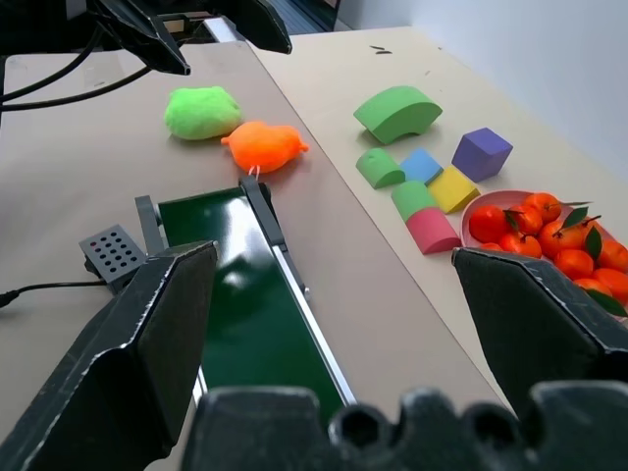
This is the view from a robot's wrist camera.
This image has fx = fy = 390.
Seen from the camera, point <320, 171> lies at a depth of 48.0 centimetres.
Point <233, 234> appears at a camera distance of 32.3 centimetres.
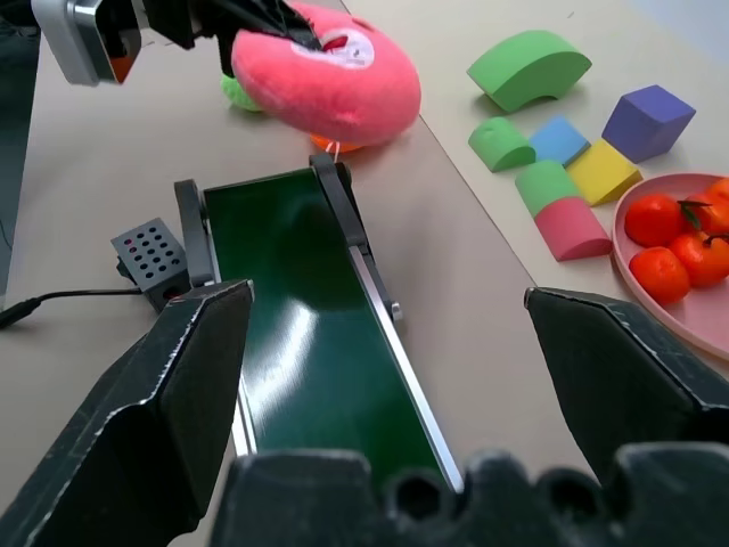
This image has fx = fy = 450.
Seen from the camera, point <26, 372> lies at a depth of 28.5 centimetres.
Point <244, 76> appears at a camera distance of 23.5 centimetres.
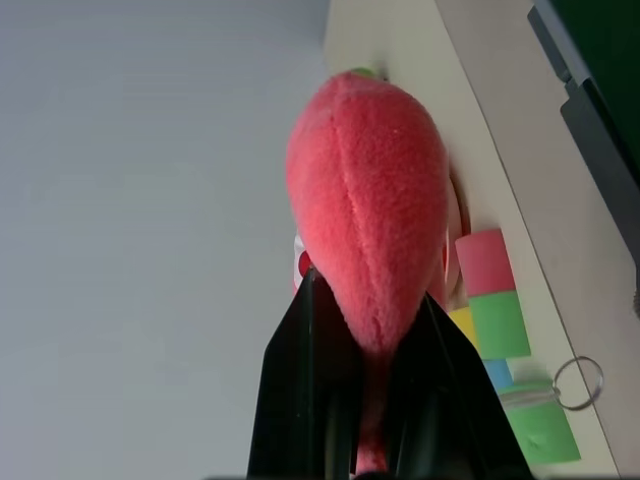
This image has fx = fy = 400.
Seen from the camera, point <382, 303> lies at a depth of 6.0 centimetres.
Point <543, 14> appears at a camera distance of 15.4 centimetres.
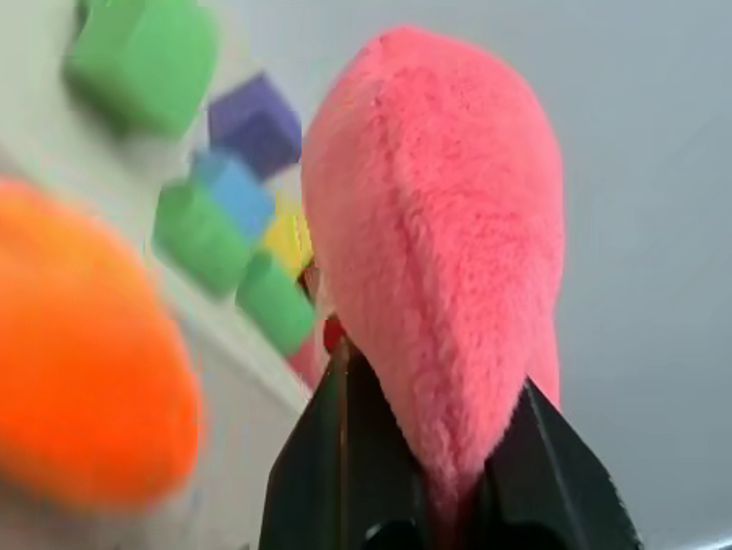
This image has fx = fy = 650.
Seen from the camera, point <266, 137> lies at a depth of 40.8 centimetres.
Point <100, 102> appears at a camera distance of 29.7 centimetres.
